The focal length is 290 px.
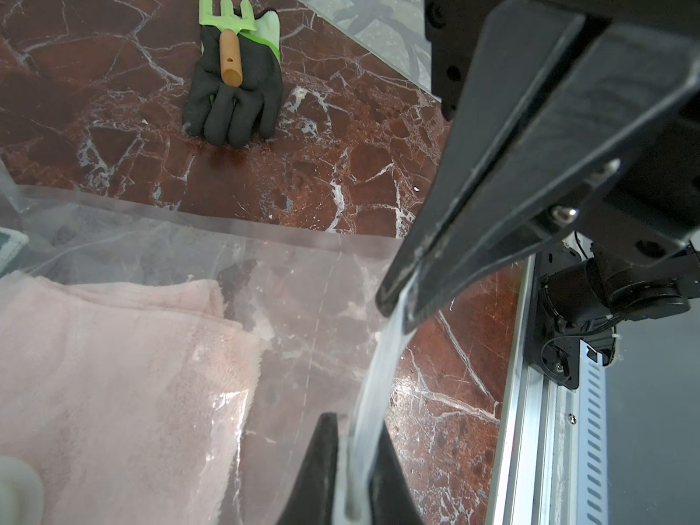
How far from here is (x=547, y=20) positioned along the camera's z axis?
6.7cm

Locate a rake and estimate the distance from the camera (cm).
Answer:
[226, 18], 38.2 cm

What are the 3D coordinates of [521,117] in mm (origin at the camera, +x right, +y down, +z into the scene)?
(41, -32, 69)

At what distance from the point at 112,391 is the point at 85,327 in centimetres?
4.2

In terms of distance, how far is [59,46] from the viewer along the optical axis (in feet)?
1.003

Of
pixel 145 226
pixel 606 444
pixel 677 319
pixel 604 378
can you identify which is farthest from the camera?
pixel 677 319

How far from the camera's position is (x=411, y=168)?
16.10 inches

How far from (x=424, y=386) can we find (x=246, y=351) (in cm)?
17.4

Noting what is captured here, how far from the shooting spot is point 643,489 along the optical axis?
32.3 centimetres

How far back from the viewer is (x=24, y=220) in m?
0.228

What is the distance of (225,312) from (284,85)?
29.7 cm

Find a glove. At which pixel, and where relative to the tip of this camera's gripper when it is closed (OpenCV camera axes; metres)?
(232, 104), offset (-0.135, -0.220, 0.240)

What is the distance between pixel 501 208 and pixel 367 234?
0.899 ft

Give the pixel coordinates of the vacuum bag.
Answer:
(320,281)

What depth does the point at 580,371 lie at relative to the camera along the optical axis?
1.180 feet

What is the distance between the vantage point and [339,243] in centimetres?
32.4

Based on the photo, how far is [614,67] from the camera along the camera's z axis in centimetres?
6.0

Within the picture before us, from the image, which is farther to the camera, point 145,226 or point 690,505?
point 690,505

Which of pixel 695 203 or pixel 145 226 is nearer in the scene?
pixel 695 203

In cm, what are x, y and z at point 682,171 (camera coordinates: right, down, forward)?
(9.2, -2.4, 8.0)
